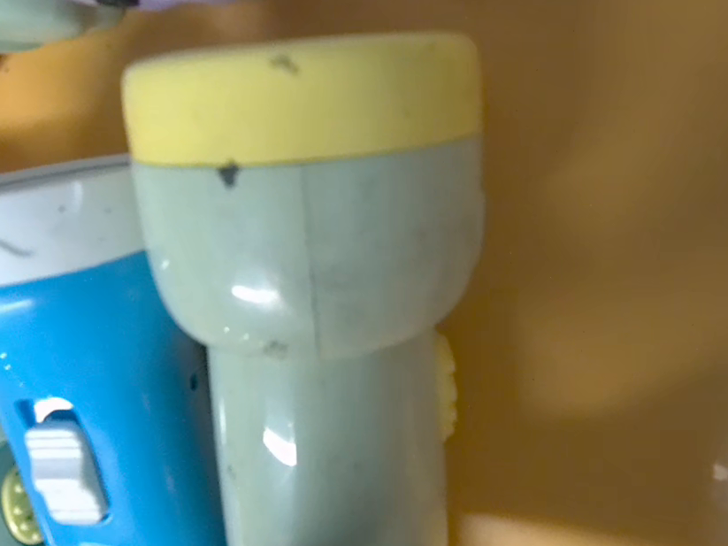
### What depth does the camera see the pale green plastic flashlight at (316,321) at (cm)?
6.5

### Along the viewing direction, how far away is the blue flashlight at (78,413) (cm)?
8.6

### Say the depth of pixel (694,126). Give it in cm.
8.9

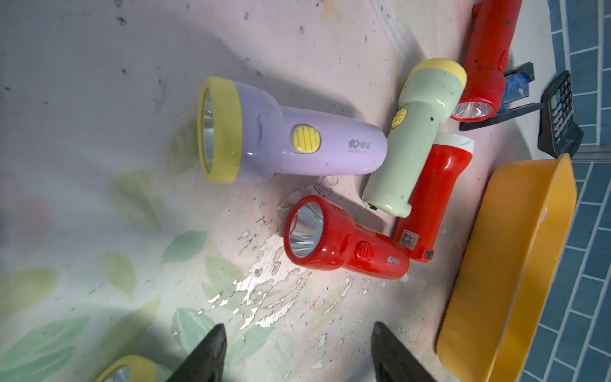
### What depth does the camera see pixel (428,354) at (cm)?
34.5

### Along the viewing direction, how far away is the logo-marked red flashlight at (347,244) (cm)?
13.4

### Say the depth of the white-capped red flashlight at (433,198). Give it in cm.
20.6

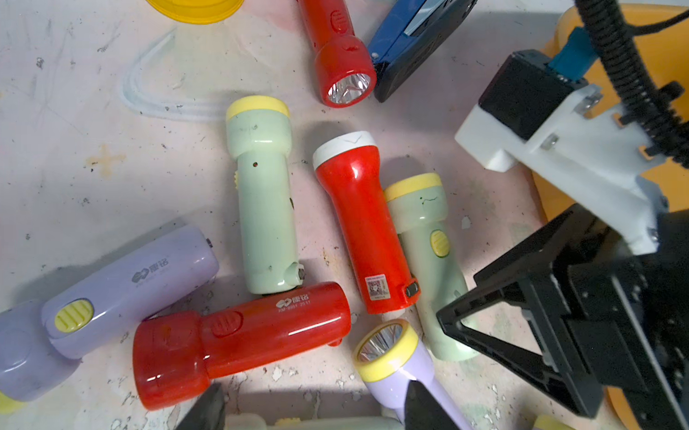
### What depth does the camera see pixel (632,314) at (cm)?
11.9

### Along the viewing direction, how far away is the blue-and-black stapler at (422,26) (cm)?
29.1

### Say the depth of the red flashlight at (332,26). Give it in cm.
24.1

